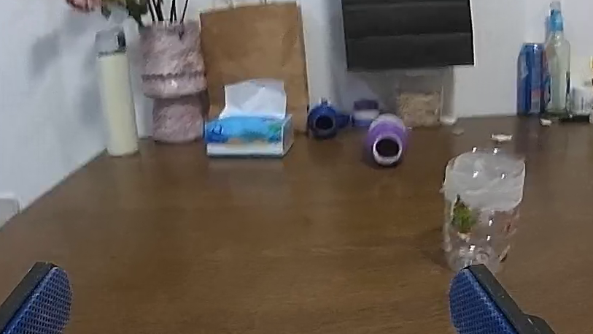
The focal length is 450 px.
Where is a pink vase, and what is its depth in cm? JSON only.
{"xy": [171, 74], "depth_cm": 84.4}
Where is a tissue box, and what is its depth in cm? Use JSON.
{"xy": [227, 134], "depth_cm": 74.0}
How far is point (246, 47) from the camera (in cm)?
88.8
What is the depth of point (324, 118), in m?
0.833
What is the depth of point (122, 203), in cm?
56.3
